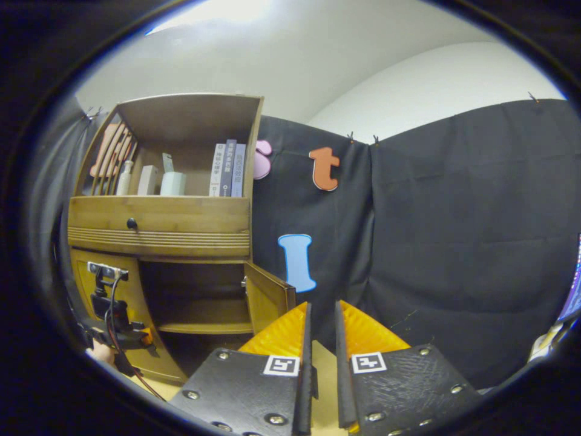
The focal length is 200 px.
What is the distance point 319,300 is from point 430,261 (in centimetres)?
47.6

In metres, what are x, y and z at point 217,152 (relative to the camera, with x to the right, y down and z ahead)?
(-0.247, -0.241, 0.583)

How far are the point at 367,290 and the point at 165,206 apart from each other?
0.846m

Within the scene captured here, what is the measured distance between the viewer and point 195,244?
0.328 metres

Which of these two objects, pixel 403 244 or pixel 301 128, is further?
pixel 301 128

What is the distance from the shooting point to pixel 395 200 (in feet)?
2.612

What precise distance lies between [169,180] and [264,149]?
20.12 inches

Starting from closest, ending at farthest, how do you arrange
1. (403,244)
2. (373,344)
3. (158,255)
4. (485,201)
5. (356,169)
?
(373,344) < (158,255) < (485,201) < (403,244) < (356,169)

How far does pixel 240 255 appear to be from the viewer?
1.154 feet

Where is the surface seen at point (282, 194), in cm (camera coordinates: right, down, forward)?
(-3.5, -11.1, 79.6)

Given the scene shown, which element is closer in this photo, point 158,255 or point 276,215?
point 158,255

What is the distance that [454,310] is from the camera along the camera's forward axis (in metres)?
0.436

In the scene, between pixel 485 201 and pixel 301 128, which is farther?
pixel 301 128

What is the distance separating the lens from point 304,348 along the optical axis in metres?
0.077

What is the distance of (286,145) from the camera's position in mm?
896

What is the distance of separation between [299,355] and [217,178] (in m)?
0.568

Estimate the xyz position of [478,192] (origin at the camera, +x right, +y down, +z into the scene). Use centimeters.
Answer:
(68.6, -11.8, 46.5)

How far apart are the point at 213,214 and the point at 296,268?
44.6 centimetres

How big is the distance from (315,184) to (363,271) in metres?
0.496

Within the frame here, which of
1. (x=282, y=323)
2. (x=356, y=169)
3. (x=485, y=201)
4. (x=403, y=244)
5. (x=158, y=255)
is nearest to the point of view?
(x=282, y=323)

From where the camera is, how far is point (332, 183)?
88.1 centimetres

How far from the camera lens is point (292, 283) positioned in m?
0.683

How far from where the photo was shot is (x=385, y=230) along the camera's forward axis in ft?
2.610
